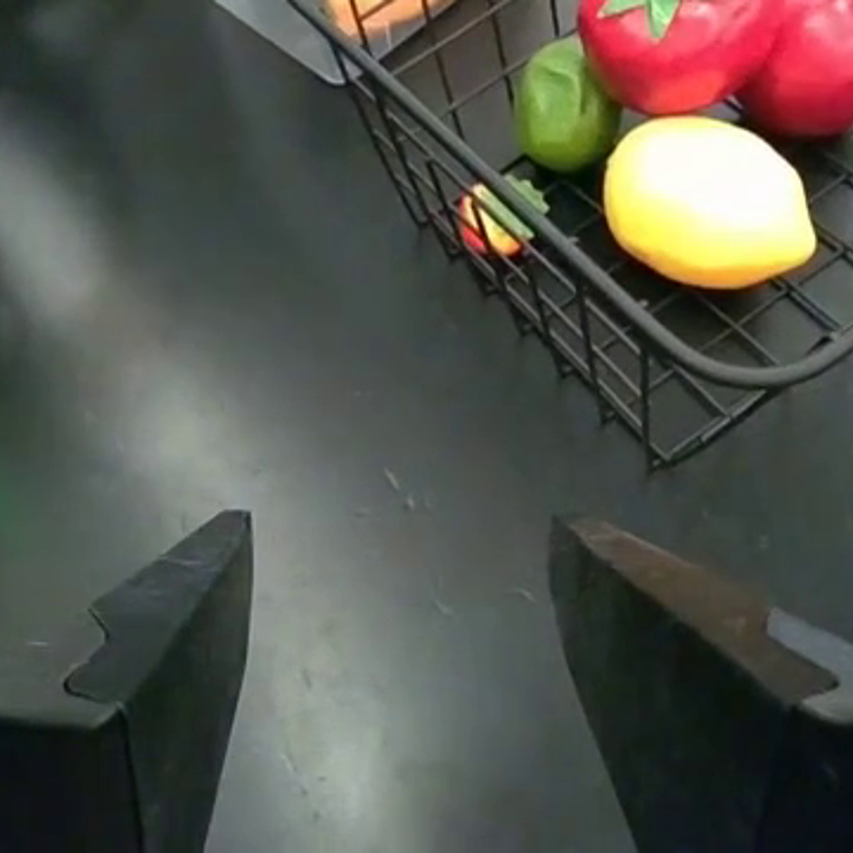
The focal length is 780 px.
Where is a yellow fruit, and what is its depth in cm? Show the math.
Location: (707, 204)
Edges: (708, 119), (708, 287)
Size in the image = 287 - 119 = 168 px
Physical size ≈ 6.1 cm
Depth = focal length * physical size / size in the image = 780 * 6.1 / 168 = 28.3 cm
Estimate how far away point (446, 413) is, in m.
0.315
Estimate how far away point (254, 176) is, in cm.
39.8
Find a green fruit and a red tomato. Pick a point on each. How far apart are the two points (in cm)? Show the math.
Green fruit: at (565, 107), depth ≈ 31.4 cm
Red tomato: at (678, 50), depth ≈ 25.9 cm
Difference across the image ≈ 2.3 cm
Depth difference = 31.4 - 25.9 = 5.5 cm
Distance = sqrt(difference across the image^2 + depth difference^2) = sqrt(2.3^2 + 5.5^2) = 6.0 cm
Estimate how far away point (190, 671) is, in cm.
7.7
